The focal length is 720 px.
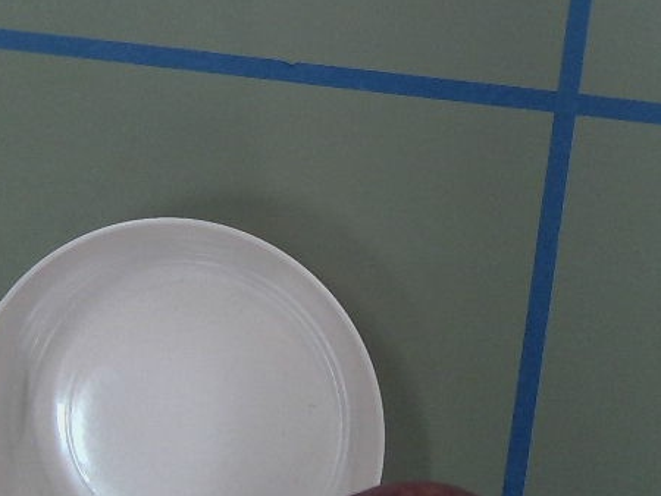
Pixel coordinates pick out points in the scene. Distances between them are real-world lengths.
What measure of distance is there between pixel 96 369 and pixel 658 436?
275 millimetres

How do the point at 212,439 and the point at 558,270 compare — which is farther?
the point at 212,439

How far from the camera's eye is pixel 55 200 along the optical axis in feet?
1.235

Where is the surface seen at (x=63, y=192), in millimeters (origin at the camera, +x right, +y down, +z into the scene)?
(-131, -27, 376)

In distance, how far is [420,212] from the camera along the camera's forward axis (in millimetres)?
344

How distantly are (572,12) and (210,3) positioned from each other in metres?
0.174

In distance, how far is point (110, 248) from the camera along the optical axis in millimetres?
353

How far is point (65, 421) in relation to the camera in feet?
1.217

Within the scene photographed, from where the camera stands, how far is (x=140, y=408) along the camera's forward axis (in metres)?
0.364

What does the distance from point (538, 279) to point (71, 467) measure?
247mm

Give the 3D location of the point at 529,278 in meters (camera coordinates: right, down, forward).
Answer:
(0.095, 0.014, 0.335)

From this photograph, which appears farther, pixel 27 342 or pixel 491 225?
pixel 27 342

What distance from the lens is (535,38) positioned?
33.3cm

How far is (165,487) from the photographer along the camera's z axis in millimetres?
362

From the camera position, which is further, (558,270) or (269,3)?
(269,3)

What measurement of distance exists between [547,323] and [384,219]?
9.3cm

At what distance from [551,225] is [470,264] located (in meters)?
0.043

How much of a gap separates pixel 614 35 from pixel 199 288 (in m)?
0.232

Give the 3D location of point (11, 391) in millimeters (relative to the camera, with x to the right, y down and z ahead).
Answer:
(-154, 70, 367)

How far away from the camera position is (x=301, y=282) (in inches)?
13.11

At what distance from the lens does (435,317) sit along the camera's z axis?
1.125ft
